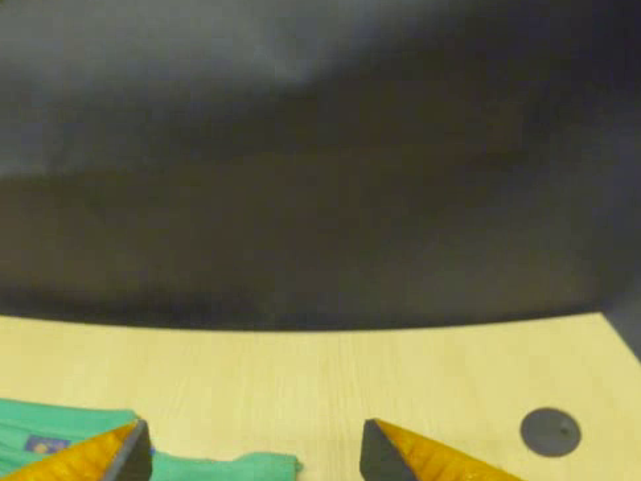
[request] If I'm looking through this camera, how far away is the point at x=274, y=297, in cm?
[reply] About 35.8 cm.
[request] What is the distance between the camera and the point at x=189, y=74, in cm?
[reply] About 24.2 cm.
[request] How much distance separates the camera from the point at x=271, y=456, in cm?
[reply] About 24.1 cm.
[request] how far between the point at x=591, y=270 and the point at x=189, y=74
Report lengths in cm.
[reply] About 40.2 cm.
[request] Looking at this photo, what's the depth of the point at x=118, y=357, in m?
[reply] About 0.325 m.
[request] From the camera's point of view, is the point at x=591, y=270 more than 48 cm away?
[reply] No.
